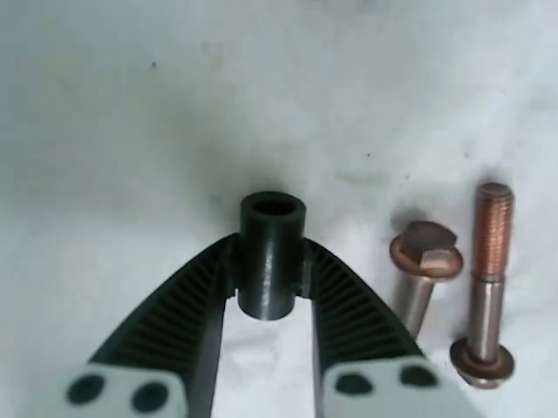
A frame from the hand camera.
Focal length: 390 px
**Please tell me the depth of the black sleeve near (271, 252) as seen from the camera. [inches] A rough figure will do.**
Roughly 5 in.

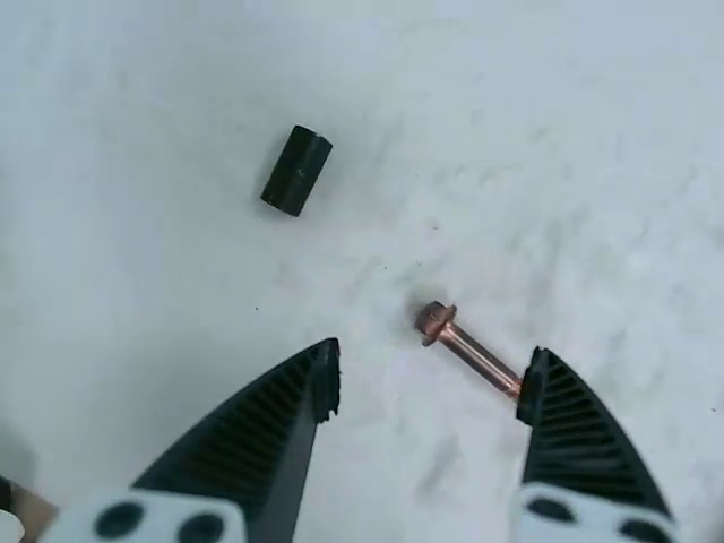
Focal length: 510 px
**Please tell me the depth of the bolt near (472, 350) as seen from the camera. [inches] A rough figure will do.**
Roughly 9 in.

